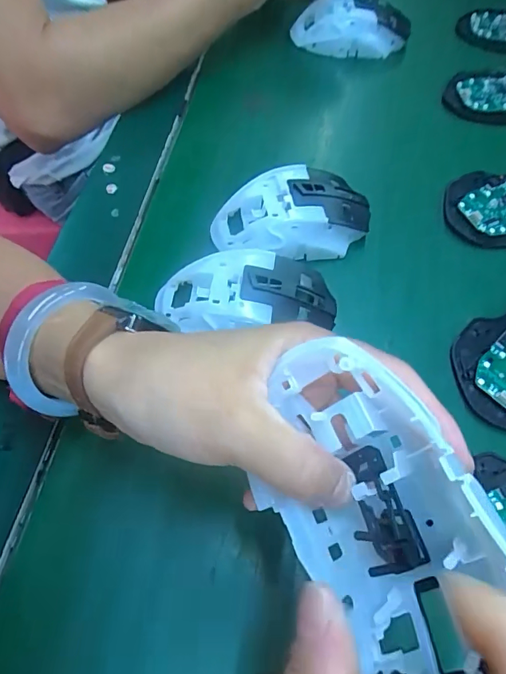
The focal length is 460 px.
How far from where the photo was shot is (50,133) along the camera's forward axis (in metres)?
0.37

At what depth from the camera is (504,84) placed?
0.42 metres

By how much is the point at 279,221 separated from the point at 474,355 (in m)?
0.16

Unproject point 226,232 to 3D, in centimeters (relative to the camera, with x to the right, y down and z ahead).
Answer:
(-2.0, -7.7, 33.4)

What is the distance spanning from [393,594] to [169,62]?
511mm

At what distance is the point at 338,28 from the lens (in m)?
0.44

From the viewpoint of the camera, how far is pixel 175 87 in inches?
15.84

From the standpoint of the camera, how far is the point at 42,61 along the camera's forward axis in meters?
0.34

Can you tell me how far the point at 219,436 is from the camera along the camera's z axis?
15.2cm

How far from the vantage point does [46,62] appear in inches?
13.31

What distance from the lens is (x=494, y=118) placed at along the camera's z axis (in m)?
0.42

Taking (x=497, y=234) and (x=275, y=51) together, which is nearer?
(x=497, y=234)

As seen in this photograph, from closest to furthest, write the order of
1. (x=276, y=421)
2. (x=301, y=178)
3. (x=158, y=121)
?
(x=276, y=421)
(x=301, y=178)
(x=158, y=121)

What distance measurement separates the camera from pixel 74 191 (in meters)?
0.62

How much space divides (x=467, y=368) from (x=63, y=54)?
0.37m

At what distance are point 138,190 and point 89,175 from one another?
0.271ft

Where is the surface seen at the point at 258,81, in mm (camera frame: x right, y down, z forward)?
(6, -274, 488)

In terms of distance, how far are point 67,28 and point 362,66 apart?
30.8 centimetres

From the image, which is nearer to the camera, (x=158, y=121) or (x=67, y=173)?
(x=158, y=121)

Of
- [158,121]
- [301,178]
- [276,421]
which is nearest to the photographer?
[276,421]

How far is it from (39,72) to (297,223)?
0.23 metres

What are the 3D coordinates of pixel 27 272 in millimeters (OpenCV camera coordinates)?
(-129, -37, 260)
